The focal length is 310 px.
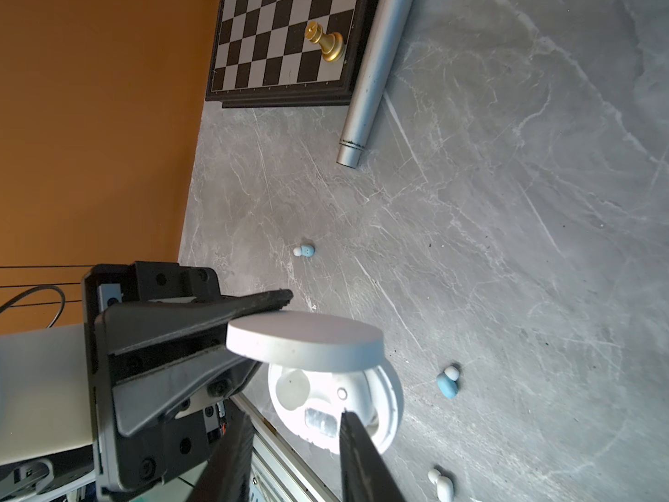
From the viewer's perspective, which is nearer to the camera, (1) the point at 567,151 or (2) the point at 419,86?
(1) the point at 567,151

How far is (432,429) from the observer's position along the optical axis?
0.33 meters

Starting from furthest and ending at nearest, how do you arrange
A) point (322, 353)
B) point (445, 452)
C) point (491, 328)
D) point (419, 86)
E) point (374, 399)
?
point (419, 86)
point (445, 452)
point (491, 328)
point (374, 399)
point (322, 353)

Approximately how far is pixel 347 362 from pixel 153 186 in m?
0.69

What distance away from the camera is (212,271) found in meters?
0.18

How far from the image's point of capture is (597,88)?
0.877 ft

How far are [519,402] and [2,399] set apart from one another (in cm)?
34.6

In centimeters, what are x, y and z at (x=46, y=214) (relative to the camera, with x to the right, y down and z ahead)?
(-52.1, -6.1, 49.7)

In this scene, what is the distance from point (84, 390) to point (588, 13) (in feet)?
1.36

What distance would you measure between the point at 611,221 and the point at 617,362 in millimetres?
98

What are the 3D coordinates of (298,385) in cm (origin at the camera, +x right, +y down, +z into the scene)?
(-1.6, 5.3, 12.9)

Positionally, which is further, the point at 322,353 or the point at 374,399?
the point at 374,399

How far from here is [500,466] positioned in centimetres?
29.9

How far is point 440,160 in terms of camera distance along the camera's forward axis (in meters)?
0.33

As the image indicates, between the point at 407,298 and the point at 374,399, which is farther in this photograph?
the point at 407,298

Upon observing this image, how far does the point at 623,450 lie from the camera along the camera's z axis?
25.5 cm

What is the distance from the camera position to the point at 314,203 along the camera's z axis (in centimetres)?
42.8

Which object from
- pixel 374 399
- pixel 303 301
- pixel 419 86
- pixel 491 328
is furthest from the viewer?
pixel 303 301

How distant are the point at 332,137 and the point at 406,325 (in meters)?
0.24

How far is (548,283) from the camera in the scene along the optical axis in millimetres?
282

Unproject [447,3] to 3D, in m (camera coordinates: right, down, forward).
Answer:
(0.113, -0.236, 0.332)

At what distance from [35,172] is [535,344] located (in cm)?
73.2

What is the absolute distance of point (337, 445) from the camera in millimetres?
114
